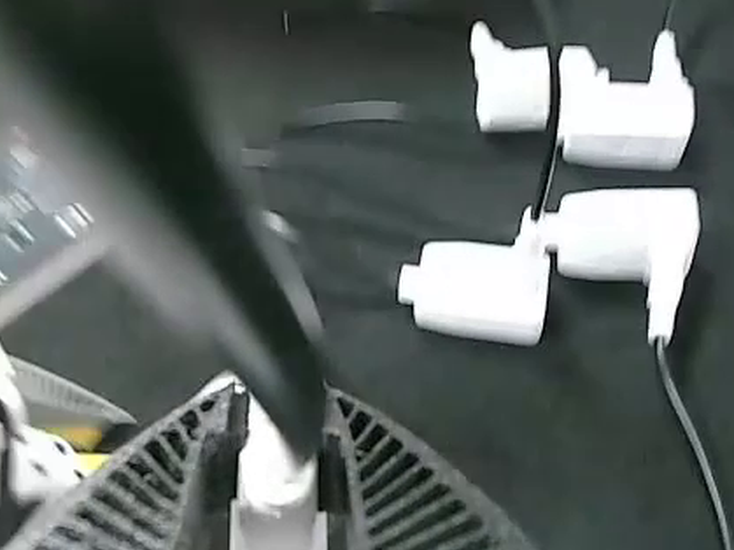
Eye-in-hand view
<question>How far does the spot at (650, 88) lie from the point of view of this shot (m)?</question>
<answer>The spot at (650, 88) sits about 0.331 m away.</answer>
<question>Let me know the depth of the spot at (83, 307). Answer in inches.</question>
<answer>The depth is 12.7 in.</answer>
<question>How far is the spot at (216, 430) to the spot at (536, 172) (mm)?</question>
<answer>About 248 mm, straight-line.</answer>
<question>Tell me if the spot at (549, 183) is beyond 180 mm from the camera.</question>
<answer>yes</answer>
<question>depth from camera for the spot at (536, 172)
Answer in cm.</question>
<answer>Approximately 33.3 cm.</answer>
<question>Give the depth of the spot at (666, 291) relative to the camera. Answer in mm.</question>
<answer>Depth: 291 mm.</answer>
